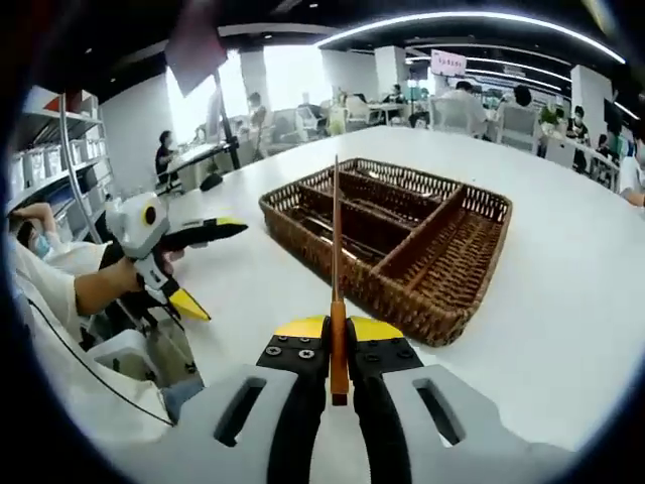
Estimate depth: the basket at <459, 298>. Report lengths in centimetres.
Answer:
19.2cm
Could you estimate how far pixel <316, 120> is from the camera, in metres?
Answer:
3.976m
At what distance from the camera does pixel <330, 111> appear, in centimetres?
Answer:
388.7cm
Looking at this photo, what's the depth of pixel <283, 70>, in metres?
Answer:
3.646m
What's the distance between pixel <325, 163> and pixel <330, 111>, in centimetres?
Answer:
386.5cm
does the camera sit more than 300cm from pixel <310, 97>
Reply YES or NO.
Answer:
YES
